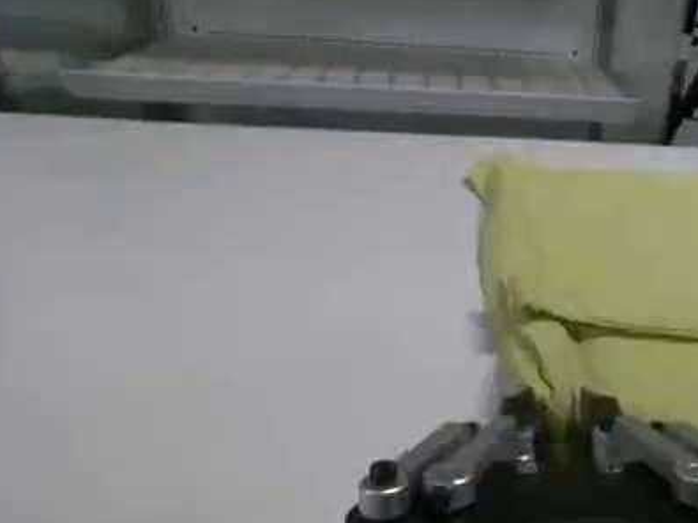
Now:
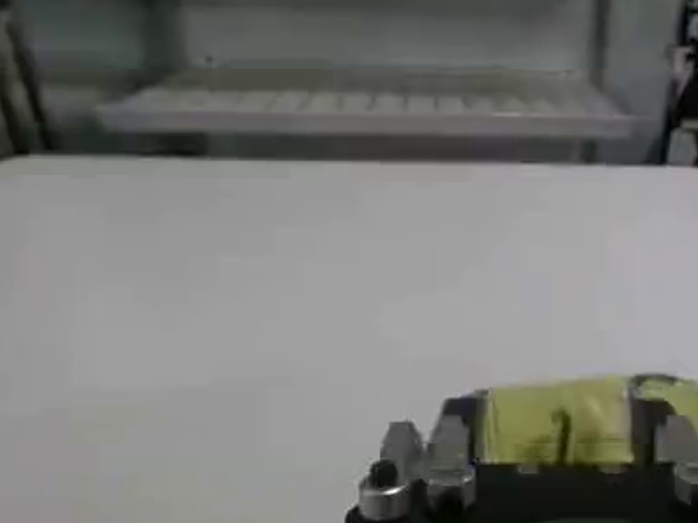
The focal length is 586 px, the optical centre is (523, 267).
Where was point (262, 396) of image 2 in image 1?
[85, 405]
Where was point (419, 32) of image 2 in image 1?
[417, 7]
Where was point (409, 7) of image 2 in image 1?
out of view
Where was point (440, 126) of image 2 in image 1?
[429, 104]
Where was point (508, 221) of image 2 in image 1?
[465, 199]
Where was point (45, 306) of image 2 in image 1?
out of view
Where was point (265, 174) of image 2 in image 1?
[200, 139]
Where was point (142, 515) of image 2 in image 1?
out of view
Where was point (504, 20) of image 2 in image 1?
out of view
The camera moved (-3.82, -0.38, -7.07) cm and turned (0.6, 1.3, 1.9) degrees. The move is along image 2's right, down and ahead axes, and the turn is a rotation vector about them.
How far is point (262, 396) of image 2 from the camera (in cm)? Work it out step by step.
Match in image 1: (85, 405)
Lens distortion: small
Corrected for the turn = (85, 405) rotated by (-0.6, -1.3, -1.9) degrees = (68, 429)
Shift in x = 68 - 262 = -194 px
Pixels from centre = 68 - 523 = -455 px
Depth = (focal length * move right - pixels from centre * move ahead) / shift = (586 * (-3.82) - (-455) * (-7.07)) / (-194) = (-2238.52 - 3216.85) / (-194) = -5455.37 / (-194) = 28.1 cm
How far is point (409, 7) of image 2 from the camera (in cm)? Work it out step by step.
Match in image 1: out of view, so can't triangulate
Depth by eye ~ 125.6 cm
